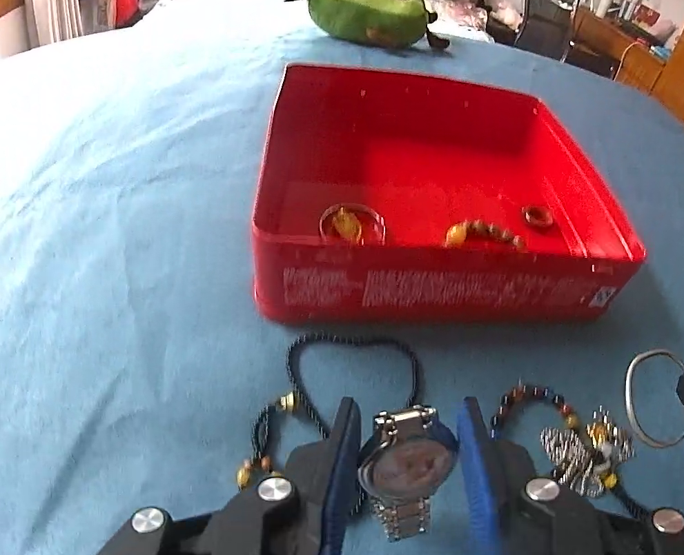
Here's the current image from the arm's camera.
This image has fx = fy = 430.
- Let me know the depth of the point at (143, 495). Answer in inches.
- 7 in
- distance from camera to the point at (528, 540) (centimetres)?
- 6 cm
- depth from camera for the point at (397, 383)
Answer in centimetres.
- 23 cm
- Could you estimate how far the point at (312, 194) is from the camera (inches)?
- 13 in
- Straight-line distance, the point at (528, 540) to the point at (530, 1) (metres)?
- 2.67 m
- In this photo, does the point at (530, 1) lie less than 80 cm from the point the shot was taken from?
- no
